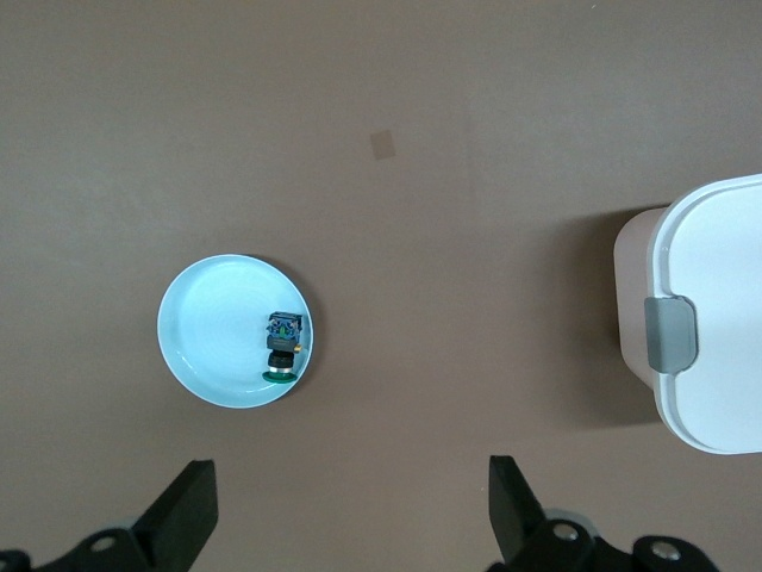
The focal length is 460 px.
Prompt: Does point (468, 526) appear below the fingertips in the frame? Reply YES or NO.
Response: YES.

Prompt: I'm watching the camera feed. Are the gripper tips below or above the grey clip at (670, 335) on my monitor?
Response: The gripper tips appear below the grey clip at (670, 335) in the photo.

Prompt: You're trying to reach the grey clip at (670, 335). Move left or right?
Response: I'd say right.

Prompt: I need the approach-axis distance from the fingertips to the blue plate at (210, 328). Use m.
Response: 0.389 meters in the pointing direction.

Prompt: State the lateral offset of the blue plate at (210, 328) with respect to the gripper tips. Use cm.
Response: 20.0 centimeters to the left, roughly.

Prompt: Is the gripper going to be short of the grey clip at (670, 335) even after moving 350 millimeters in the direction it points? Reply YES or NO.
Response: NO

